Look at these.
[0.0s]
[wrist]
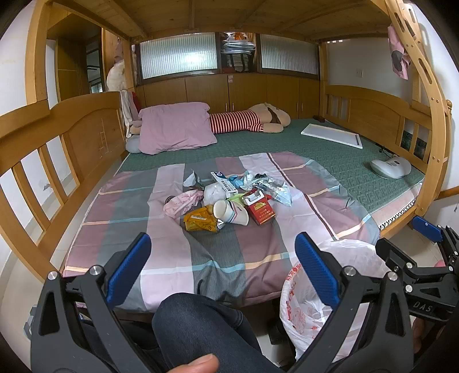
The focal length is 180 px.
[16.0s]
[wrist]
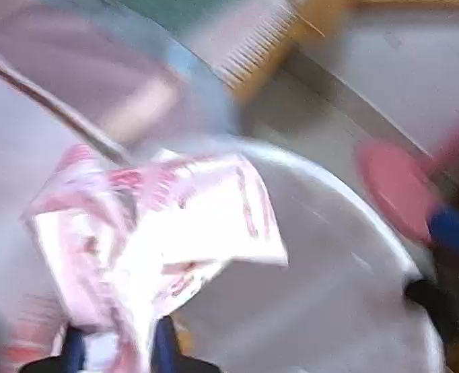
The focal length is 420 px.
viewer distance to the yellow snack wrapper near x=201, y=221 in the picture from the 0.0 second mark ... 0.423 m
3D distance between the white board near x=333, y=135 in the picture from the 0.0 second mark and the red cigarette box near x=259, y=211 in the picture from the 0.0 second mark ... 1.141 m
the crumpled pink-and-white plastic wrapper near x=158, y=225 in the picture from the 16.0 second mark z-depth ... 0.107 m
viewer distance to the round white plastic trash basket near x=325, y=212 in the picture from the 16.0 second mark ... 0.312 m
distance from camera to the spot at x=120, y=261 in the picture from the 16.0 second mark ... 0.095 m
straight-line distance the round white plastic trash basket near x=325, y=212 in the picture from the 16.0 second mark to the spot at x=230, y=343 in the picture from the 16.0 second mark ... 0.135 m
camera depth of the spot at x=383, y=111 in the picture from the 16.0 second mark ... 1.391 m
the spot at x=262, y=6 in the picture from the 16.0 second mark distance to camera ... 0.710 m
